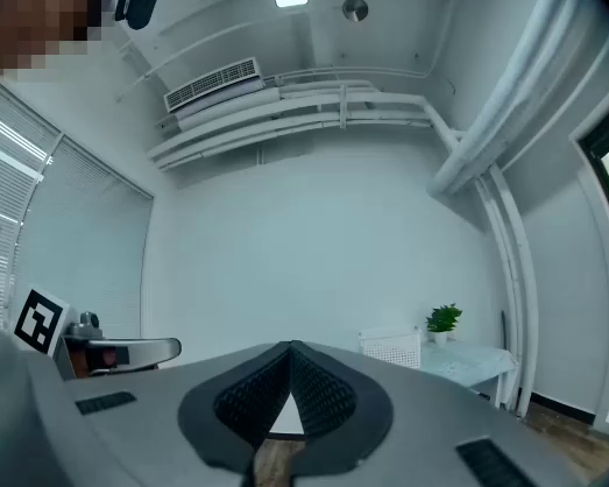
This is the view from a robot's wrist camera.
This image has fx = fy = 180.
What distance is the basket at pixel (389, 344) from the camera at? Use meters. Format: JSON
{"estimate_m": 0.84}

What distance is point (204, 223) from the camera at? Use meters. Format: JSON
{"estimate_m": 1.63}

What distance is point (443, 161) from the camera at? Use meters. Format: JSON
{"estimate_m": 1.62}

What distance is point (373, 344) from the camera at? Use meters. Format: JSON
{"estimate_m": 0.86}

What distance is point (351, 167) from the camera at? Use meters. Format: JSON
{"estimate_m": 1.67}

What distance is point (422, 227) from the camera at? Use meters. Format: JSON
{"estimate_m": 1.43}

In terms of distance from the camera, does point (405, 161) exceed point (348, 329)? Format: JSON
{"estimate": true}

